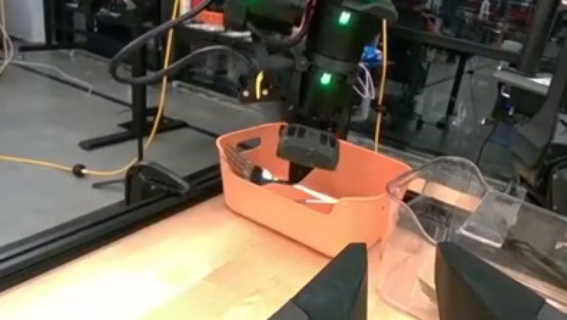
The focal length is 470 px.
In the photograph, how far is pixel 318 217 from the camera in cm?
46.2

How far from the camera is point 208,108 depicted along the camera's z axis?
3.747m

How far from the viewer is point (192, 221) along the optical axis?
1.695ft

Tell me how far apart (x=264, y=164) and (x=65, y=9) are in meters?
4.763

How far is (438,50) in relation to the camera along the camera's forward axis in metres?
3.367

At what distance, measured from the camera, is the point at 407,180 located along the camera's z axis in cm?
46.5

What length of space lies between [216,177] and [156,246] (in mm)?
142

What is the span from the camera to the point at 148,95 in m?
3.271

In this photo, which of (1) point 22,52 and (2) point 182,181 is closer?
(2) point 182,181

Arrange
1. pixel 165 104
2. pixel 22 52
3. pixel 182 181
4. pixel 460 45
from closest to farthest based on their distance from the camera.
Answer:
1. pixel 182 181
2. pixel 460 45
3. pixel 165 104
4. pixel 22 52

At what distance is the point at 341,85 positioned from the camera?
0.440 meters

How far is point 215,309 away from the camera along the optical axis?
1.278 feet

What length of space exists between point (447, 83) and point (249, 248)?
3257 millimetres

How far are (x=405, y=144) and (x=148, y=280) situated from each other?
10.676 feet

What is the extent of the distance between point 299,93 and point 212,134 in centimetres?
284.9

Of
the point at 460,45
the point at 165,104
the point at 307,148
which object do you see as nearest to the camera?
the point at 307,148

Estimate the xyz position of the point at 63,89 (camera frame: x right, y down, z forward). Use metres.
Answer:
(-1.649, -0.529, 3.843)

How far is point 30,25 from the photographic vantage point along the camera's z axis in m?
4.553

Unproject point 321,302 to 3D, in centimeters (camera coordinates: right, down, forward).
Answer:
(0.6, 2.3, 7.3)

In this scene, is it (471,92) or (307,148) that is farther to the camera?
(471,92)

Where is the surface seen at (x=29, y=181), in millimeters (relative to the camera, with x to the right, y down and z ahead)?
(-1198, 107, 2415)

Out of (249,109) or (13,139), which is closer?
(13,139)
